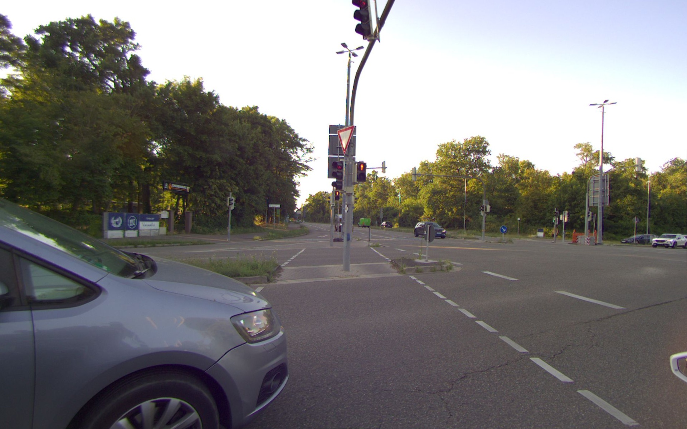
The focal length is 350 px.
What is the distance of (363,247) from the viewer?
18.1 meters

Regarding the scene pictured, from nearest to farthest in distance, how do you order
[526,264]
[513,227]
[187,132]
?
[526,264] → [187,132] → [513,227]

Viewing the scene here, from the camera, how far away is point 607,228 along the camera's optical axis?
191 ft

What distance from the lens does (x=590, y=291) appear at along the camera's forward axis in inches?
302

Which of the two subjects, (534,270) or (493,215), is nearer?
(534,270)

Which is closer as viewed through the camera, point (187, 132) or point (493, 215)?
point (187, 132)

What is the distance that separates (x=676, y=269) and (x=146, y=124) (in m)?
33.0

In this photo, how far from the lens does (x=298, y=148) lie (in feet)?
213

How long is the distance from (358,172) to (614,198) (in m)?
69.6

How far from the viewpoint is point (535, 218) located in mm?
58819

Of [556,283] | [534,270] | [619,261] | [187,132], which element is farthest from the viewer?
[187,132]

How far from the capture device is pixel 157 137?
29.6m

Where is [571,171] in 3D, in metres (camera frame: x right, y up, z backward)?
(42.07, 8.25, -65.58)

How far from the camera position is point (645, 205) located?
2594 inches

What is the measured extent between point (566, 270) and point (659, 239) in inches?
1418

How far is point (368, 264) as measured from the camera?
1098cm

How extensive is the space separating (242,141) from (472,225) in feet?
146

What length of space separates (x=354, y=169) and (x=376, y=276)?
118 inches

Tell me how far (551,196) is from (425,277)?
56.6 metres

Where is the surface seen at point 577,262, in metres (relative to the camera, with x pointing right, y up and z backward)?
(8.51, -1.60, -12.95)

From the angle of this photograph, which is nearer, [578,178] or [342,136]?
[342,136]

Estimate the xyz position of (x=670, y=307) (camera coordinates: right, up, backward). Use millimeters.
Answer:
(5824, -1563, -6329)

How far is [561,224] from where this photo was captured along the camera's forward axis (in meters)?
56.0
